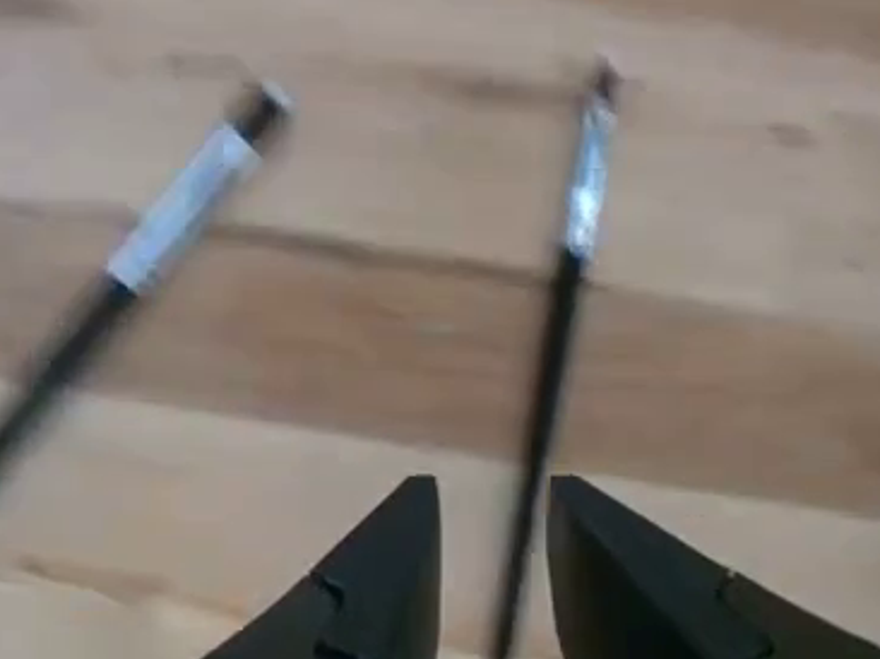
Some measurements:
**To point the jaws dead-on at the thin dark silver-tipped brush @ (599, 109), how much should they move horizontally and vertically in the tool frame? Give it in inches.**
1.0 right, then 2.0 up

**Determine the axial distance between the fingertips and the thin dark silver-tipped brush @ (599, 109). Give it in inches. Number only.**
3.0

